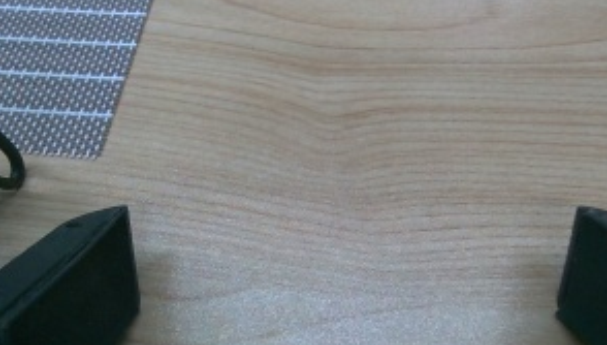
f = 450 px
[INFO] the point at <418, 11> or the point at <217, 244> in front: the point at <217, 244>
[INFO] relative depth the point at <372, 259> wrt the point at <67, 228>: 2.6 centimeters
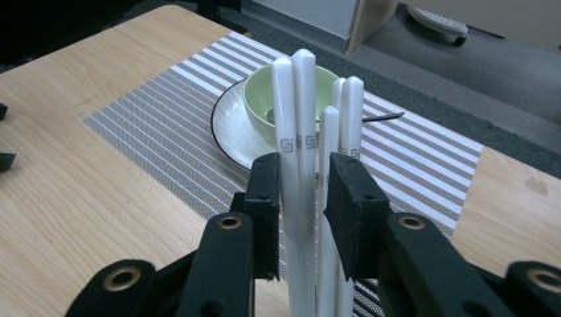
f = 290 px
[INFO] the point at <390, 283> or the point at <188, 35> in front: the point at <390, 283>
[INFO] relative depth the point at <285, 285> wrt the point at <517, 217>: -5.4 centimeters
